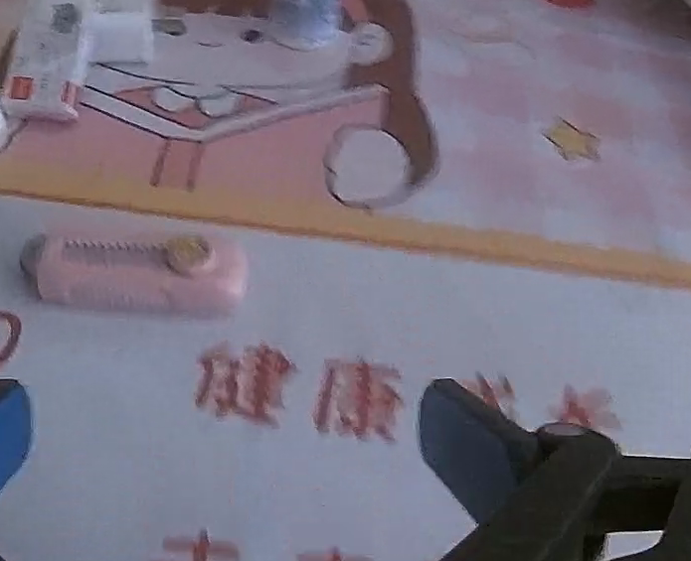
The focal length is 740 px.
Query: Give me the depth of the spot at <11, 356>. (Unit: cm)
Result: 22.1 cm
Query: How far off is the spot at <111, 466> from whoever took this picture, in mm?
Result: 204 mm
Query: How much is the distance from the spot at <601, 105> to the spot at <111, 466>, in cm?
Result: 26.9 cm
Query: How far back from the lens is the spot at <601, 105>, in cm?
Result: 33.6 cm
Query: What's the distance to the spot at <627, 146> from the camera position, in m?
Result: 0.319 m
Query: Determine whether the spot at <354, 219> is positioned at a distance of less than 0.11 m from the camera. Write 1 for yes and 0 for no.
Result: 0
